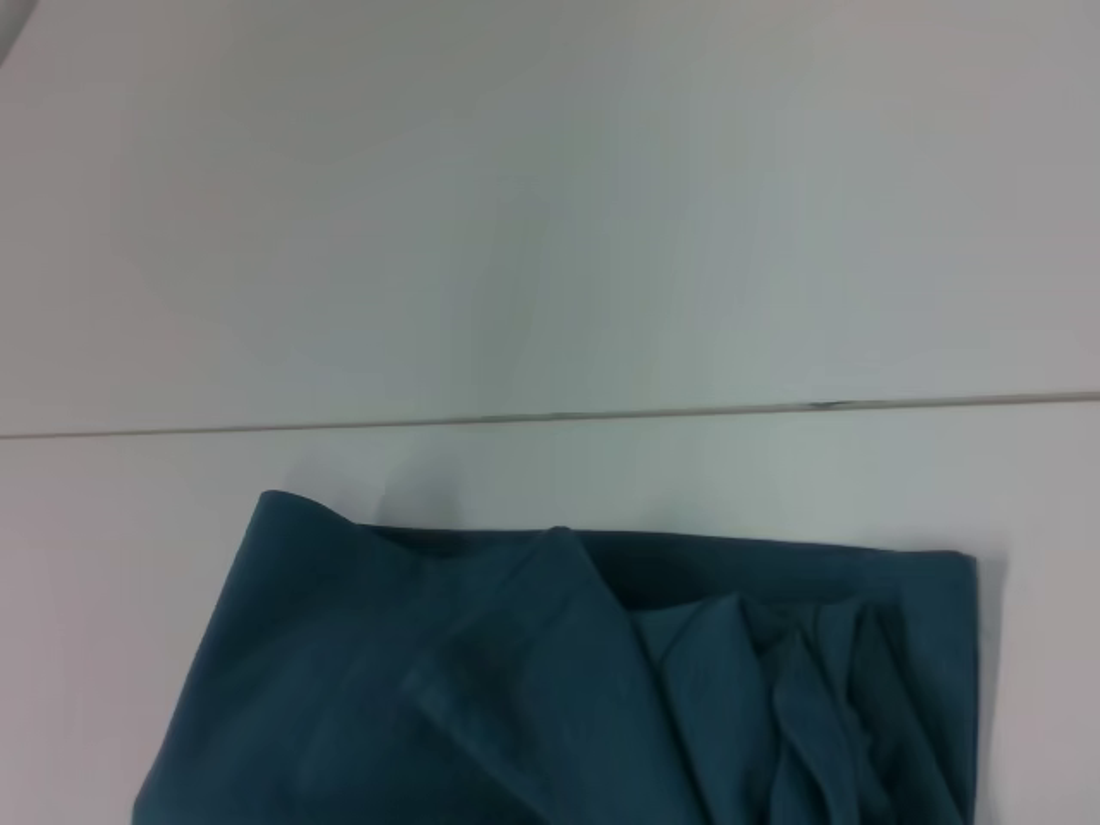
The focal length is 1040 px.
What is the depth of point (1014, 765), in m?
0.302
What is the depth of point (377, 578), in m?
0.390
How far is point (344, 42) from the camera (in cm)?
65.5
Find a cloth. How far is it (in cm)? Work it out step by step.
Pixel: (387, 674)
Opposite edges: (196, 659), (977, 659)
Size in pixels = 977 - 196 = 781 px
Physical size ≈ 25.1 cm
Depth = focal length * physical size / size in pixels = 1040 * 25.1 / 781 = 33.4 cm
